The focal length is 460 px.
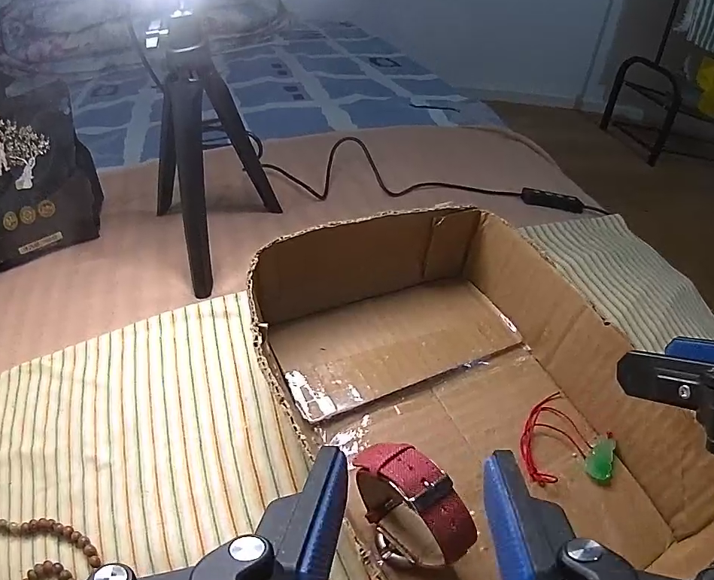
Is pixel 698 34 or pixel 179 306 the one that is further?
pixel 698 34

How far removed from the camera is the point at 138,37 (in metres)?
0.844

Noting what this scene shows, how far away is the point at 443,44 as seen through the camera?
5.203 ft

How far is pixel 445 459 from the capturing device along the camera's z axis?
231 mm

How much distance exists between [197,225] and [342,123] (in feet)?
1.154

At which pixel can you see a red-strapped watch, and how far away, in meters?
(418,502), 0.156 meters

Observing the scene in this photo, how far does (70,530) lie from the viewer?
0.601 feet

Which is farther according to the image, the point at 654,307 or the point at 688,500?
the point at 654,307

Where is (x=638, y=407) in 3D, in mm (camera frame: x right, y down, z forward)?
(155, 62, 217)

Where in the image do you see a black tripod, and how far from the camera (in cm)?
[184,171], 30.6 cm

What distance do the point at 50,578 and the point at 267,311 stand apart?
0.203 meters

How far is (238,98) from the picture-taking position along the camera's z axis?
2.278 feet

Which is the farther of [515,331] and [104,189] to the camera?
[104,189]

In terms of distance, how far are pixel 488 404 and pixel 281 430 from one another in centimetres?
12.0

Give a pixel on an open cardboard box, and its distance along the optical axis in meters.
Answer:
(569,314), 0.258 meters

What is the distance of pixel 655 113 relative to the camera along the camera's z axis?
1.919 meters

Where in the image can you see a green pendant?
(600, 460)

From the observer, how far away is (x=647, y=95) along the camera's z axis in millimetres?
1473

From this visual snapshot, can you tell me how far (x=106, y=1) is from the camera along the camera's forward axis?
2.467ft

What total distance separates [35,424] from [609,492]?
1.134ft

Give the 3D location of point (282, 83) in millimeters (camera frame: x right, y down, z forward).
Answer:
(-138, -365, 758)
